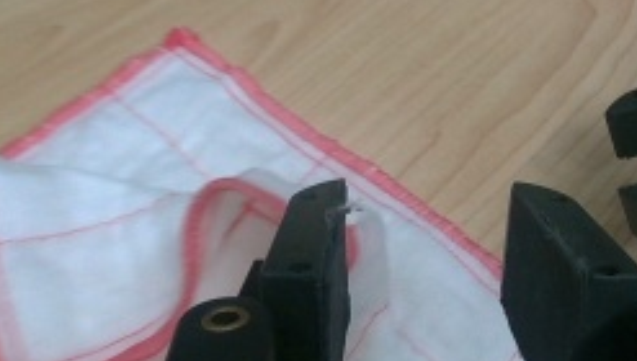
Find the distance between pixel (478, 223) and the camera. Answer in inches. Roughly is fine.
8 in

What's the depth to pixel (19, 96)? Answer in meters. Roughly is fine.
0.23 m

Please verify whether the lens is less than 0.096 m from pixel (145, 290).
no

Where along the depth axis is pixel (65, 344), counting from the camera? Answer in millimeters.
157 mm

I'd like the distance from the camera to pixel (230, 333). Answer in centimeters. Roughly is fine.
7 cm

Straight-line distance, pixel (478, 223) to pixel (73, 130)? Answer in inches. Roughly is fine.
6 in

